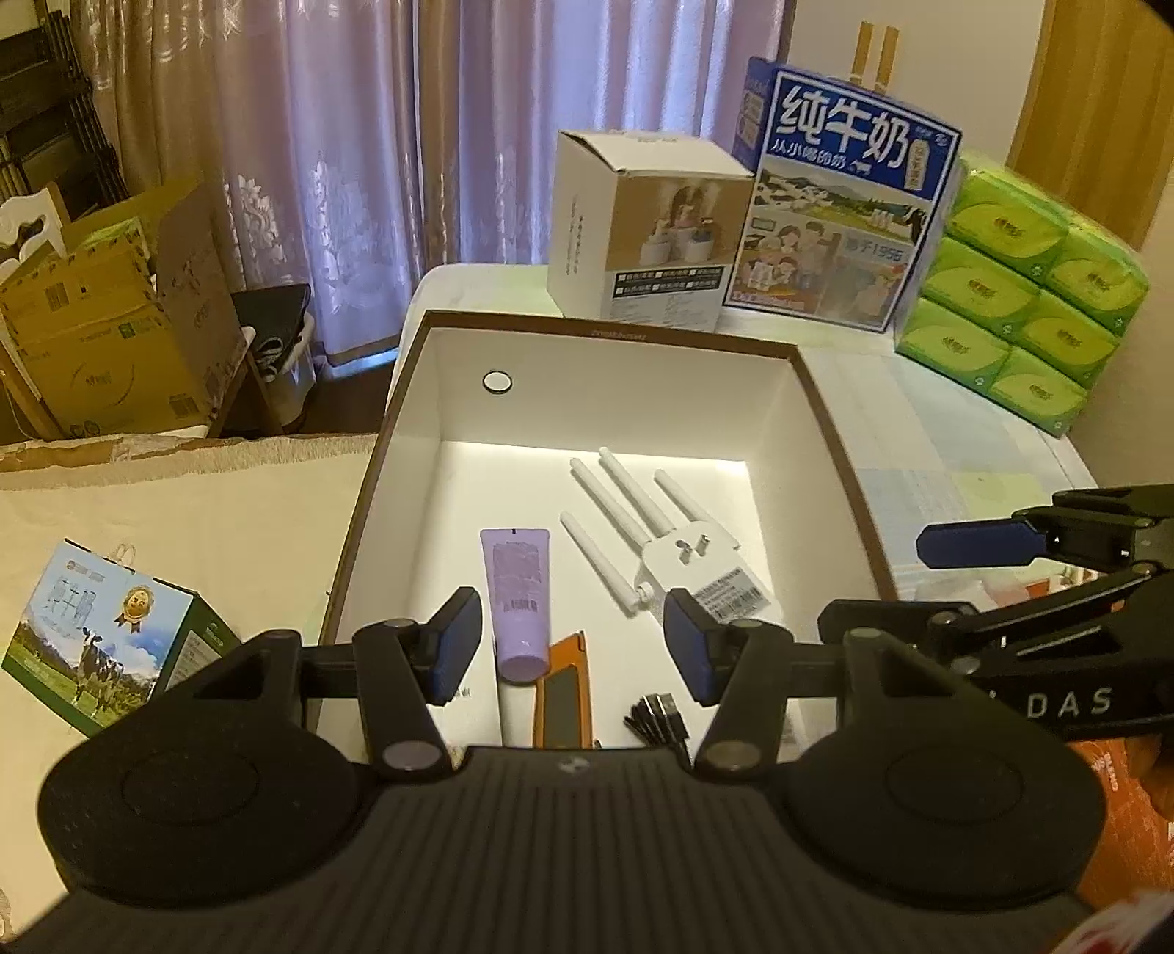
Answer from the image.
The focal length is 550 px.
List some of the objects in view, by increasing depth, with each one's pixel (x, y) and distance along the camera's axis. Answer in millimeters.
- orange black rectangular device: [563, 711]; 268 mm
- white wifi extender: [700, 557]; 323 mm
- purple squeeze tube: [516, 561]; 329 mm
- white open box: [486, 419]; 393 mm
- white brown cardboard box: [646, 229]; 409 mm
- blue milk box: [852, 183]; 455 mm
- green milk carton box: [961, 279]; 458 mm
- green milk carton box: [941, 340]; 517 mm
- purple curtain: [354, 149]; 1161 mm

